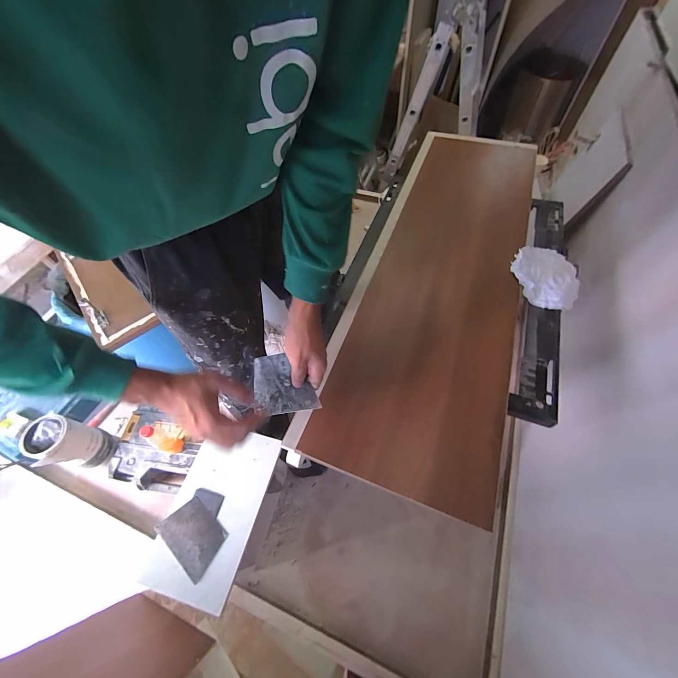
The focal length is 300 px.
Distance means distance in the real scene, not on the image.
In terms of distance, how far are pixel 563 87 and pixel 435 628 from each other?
220.6cm

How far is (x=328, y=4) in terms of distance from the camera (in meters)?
0.201

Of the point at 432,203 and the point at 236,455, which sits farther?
the point at 432,203

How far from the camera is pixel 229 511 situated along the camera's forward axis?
0.669 meters

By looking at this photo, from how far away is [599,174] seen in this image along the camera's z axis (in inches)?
32.83

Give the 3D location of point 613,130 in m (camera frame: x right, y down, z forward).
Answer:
(0.775, -0.588, 0.852)

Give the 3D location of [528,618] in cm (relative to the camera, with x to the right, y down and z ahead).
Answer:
(41.8, 61.5, 66.4)

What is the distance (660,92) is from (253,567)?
62.10 inches

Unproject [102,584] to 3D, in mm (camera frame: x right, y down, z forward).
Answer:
(-1171, 1212, 1491)

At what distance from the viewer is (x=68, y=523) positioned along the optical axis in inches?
61.51

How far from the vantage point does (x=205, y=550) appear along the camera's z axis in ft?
2.059

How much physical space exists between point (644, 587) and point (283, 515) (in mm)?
815

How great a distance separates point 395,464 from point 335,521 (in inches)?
22.70

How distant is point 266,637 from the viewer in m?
1.012

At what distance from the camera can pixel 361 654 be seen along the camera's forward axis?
2.383ft

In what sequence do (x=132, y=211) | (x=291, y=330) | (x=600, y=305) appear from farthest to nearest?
1. (x=600, y=305)
2. (x=291, y=330)
3. (x=132, y=211)

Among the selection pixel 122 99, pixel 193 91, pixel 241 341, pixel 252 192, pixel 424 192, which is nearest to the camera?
pixel 122 99

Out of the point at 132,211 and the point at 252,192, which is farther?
the point at 252,192

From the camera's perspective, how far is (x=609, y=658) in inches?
17.74

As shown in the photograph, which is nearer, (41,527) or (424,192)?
(424,192)

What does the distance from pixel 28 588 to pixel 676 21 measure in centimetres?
293.8

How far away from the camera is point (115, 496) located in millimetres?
999

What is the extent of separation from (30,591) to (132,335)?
1.536 metres
